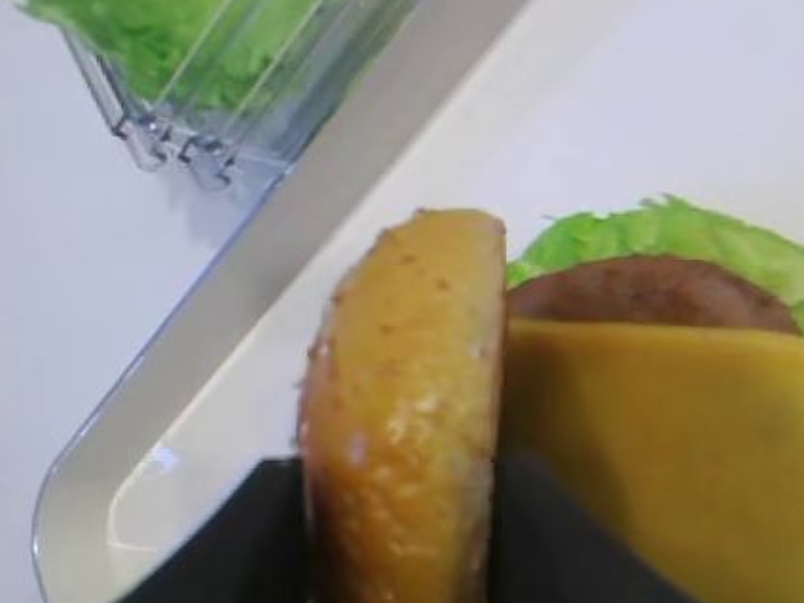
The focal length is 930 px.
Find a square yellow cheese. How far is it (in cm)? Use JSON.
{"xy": [708, 473], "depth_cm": 16.2}
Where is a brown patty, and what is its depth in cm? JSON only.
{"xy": [641, 291], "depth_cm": 17.3}
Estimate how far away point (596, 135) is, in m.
0.24
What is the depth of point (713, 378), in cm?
16.3
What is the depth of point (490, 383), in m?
0.12
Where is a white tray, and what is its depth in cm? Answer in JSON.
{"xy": [103, 522], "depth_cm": 35.1}
